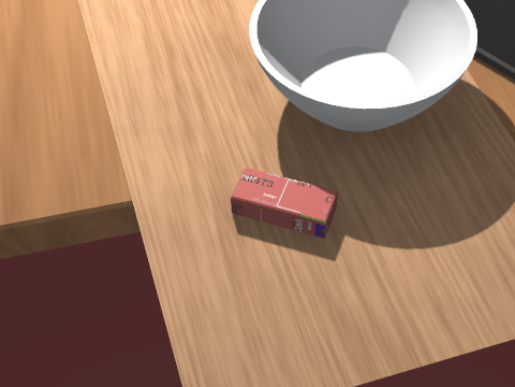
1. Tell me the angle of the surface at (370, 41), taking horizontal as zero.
51°
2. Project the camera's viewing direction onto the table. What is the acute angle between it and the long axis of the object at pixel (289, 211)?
68°
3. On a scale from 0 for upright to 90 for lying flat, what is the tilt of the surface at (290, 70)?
37°
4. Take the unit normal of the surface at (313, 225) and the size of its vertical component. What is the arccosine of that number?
89°
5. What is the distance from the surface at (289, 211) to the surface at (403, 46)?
146 millimetres
